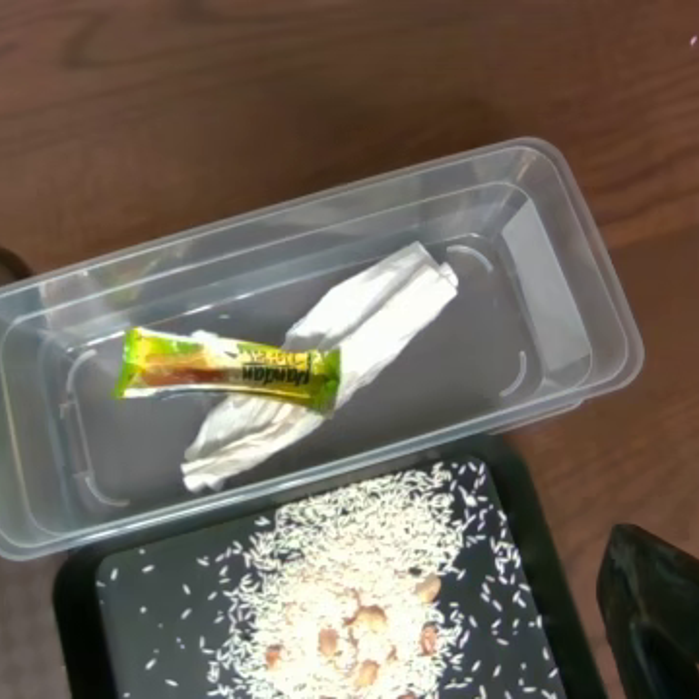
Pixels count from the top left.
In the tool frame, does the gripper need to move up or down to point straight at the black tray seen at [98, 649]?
Move the gripper down.
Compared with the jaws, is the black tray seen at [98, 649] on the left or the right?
Left!
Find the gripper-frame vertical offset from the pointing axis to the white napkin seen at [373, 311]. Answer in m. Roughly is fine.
Go 0.07 m down.
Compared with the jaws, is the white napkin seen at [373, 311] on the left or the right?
Right!
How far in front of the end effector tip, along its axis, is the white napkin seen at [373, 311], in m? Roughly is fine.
0.28 m ahead.
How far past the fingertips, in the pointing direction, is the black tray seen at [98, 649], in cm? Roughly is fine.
Approximately 19 cm.
